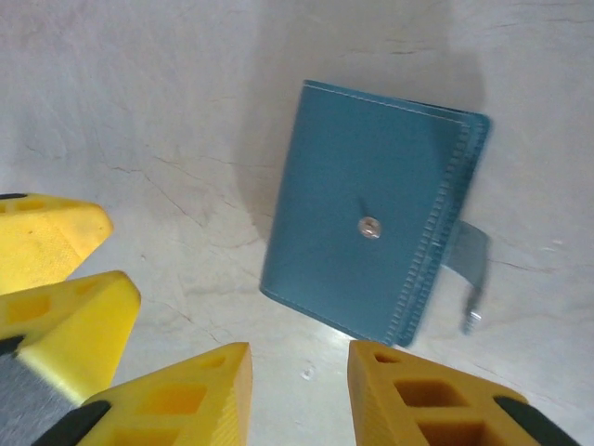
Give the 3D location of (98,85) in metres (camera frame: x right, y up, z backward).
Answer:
(-0.130, 0.093, -0.242)

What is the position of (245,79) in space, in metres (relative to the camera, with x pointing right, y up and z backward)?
(-0.024, 0.074, -0.187)

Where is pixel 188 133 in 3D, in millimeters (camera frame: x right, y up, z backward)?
(-61, 53, -212)

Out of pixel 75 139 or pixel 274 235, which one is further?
pixel 75 139

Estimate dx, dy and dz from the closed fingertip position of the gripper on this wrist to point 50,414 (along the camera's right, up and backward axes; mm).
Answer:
(-66, -16, -4)

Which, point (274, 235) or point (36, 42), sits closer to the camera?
point (274, 235)

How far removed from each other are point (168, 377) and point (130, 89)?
0.209m

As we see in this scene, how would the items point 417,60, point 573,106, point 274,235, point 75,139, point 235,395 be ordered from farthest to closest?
point 75,139 → point 274,235 → point 417,60 → point 573,106 → point 235,395

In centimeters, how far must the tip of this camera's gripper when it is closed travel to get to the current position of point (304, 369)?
12.1

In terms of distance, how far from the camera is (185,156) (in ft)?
0.712

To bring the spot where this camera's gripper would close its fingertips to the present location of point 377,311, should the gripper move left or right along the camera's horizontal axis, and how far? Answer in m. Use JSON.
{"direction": "right", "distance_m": 0.036}

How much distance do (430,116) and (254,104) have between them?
0.296ft

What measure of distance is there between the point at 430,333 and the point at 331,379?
0.204ft

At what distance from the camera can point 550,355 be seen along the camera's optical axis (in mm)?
144

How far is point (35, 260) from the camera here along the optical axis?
0.505ft

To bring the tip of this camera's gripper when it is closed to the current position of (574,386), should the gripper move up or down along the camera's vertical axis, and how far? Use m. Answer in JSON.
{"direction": "down", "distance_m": 0.029}

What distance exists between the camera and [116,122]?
9.47 inches

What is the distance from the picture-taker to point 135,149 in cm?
23.7

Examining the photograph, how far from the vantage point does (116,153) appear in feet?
0.809

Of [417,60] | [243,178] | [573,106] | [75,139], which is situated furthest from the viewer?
[75,139]

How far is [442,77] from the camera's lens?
14.4 cm

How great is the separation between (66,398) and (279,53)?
16.0 cm

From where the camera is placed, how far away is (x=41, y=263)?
15.6cm

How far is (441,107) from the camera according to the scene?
144 millimetres

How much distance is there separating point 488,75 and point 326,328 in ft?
0.448

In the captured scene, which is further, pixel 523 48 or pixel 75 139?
pixel 75 139

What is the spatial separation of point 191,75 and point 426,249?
0.155m
